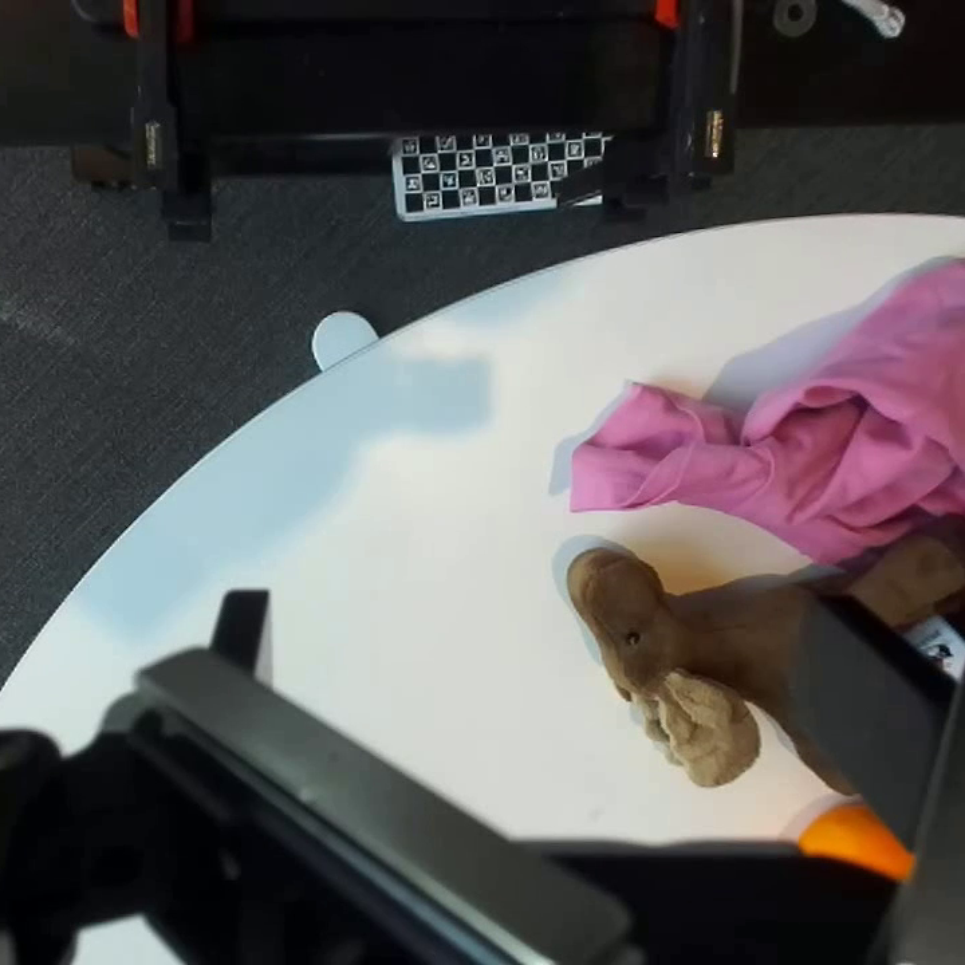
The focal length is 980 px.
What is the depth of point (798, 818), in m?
0.51
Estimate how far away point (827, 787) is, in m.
0.50
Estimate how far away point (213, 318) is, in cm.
125.2
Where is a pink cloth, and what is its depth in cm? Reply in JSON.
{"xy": [929, 426], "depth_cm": 41.1}
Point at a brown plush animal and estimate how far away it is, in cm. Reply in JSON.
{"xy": [697, 648], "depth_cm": 45.4}
